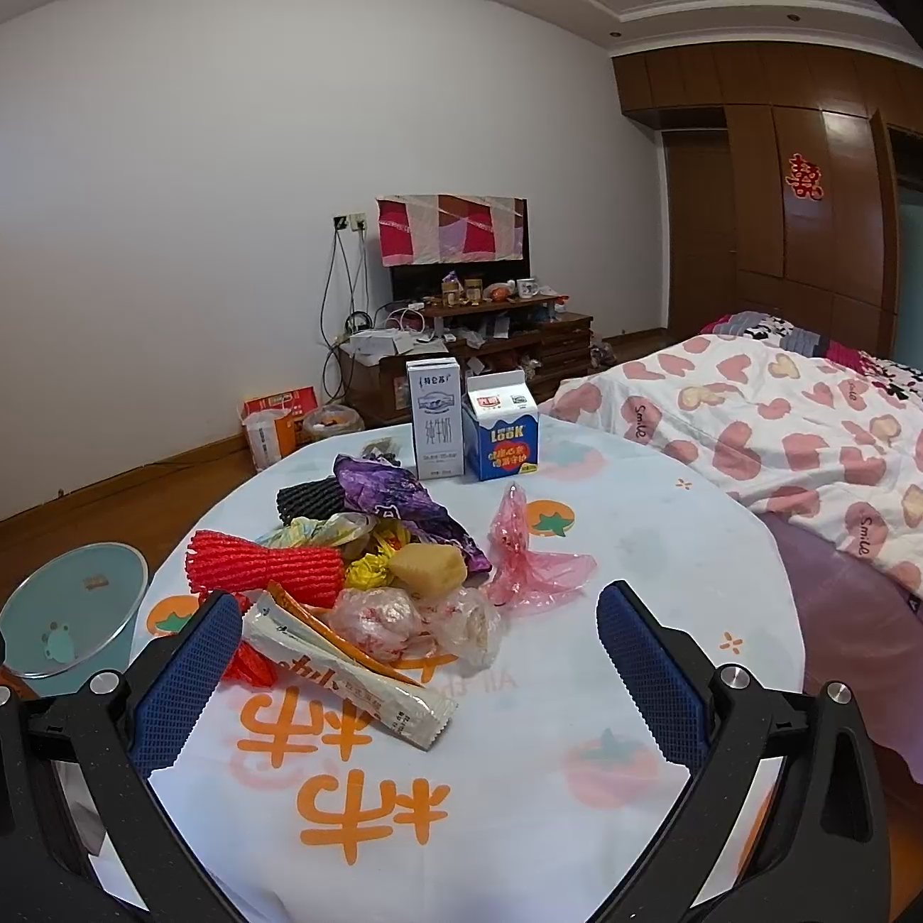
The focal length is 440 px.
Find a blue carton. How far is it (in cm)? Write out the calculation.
Location: (502, 437)
Endpoints: (497, 373), (504, 477)
Size in pixels = √((504 - 497)² + (477 - 373)²) = 104 px
Physical size ≈ 11.7 cm
Depth = focal length · physical size / size in pixels = 440 · 11.7 / 104 = 49.5 cm
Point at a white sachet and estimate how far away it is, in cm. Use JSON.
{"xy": [342, 657], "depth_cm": 25.8}
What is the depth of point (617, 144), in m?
2.614
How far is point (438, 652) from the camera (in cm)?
28.8
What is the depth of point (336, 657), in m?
0.257
